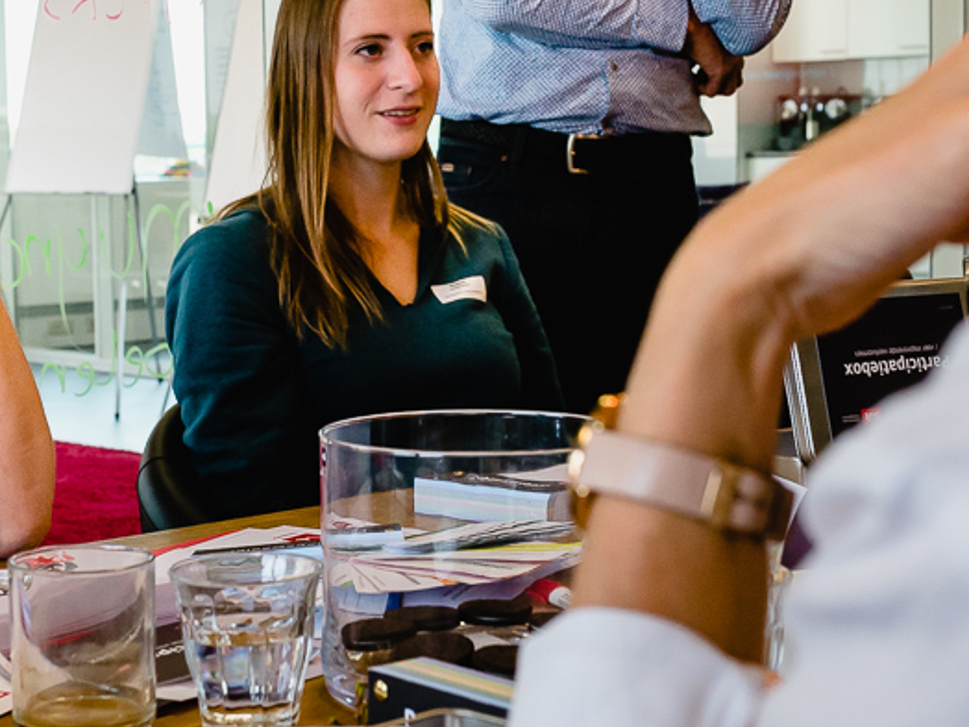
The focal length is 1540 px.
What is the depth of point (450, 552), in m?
1.066
